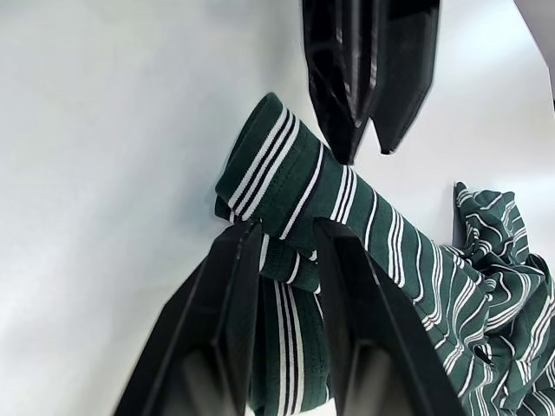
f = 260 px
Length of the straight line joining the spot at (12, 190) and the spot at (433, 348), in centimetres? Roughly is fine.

13 cm.

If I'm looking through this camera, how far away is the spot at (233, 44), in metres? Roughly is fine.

0.14 m.

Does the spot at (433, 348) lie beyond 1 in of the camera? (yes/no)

Yes.

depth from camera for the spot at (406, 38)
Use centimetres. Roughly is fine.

10 cm.

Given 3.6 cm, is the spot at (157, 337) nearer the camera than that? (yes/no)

No.

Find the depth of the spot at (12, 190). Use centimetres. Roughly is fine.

9 cm.

